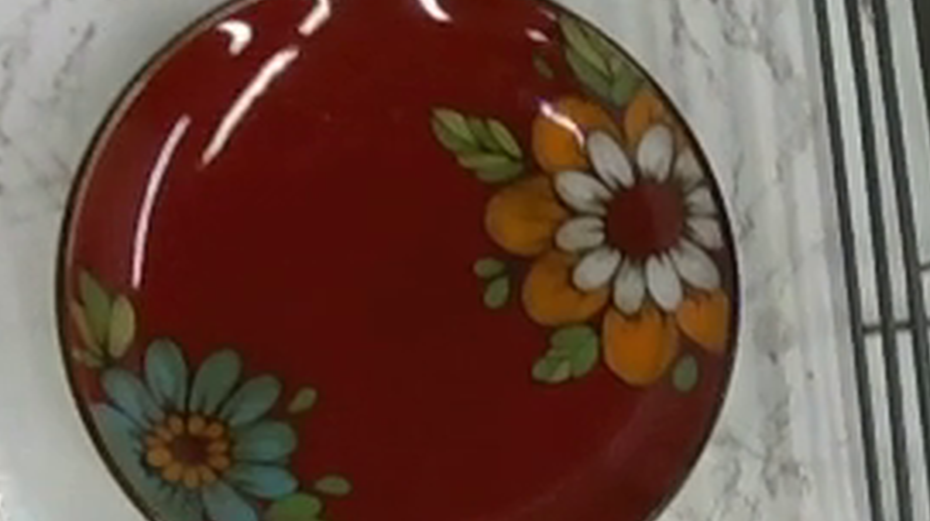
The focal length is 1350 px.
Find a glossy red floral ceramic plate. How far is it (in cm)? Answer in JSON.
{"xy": [403, 289], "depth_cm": 32.9}
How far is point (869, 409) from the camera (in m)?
0.391
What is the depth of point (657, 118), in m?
0.338
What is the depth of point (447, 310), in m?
0.332
